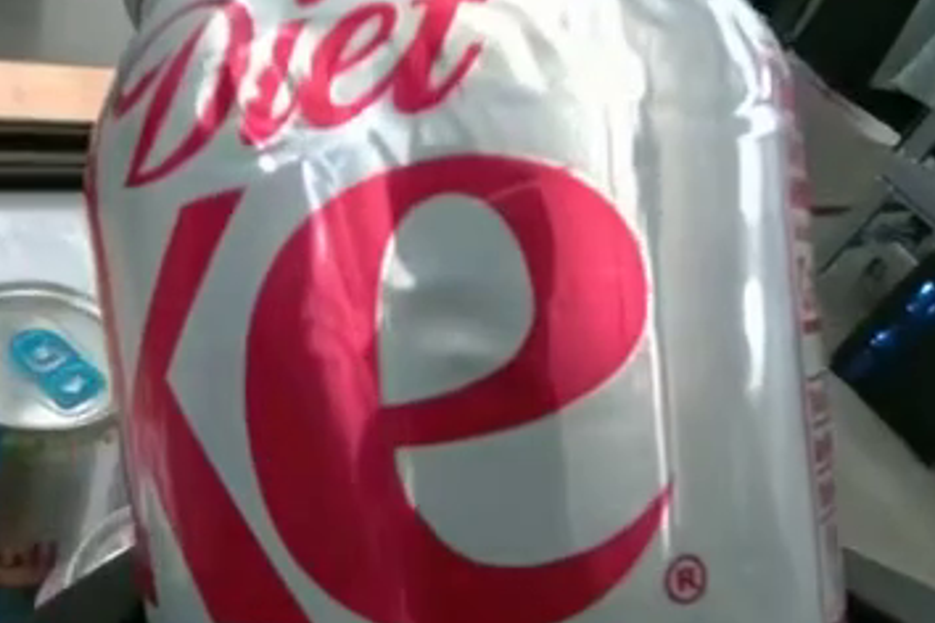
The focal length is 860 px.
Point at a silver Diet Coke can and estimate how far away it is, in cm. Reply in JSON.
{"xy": [468, 458], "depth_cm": 6.2}
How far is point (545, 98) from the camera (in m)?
0.061
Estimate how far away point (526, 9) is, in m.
0.061
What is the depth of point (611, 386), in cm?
6.2
